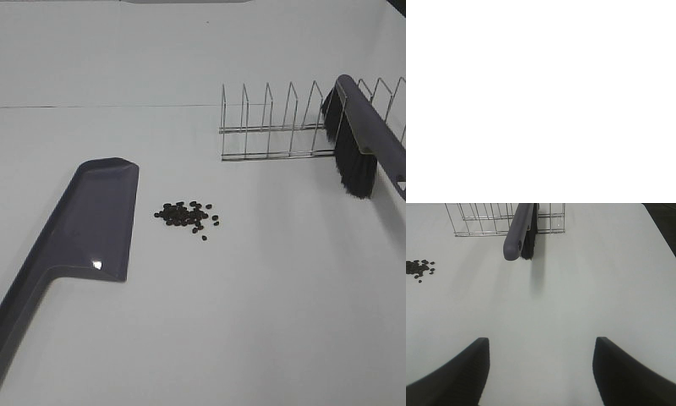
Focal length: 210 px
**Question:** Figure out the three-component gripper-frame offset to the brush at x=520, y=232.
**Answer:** left: 2.9 centimeters, then up: 4.6 centimeters, then forward: 27.5 centimeters

